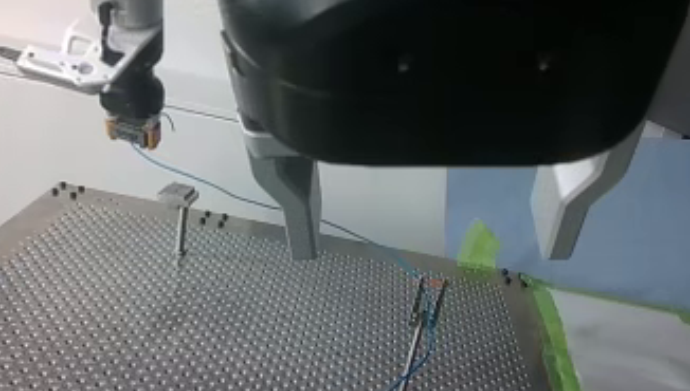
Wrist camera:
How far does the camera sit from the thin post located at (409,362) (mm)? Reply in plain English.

The thin post located at (409,362) appears at a camera distance of 733 millimeters.

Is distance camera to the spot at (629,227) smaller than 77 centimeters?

no

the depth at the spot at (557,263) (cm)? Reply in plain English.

From the lens, the spot at (557,263) is about 130.8 centimeters away.

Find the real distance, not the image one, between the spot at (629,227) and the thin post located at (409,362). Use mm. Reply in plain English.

Between the spot at (629,227) and the thin post located at (409,362), the distance is 786 millimeters.

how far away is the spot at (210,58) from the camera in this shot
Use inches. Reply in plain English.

The spot at (210,58) sits 68.0 inches from the camera.

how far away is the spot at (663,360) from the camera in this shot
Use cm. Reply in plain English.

From the lens, the spot at (663,360) is about 97.0 centimeters away.

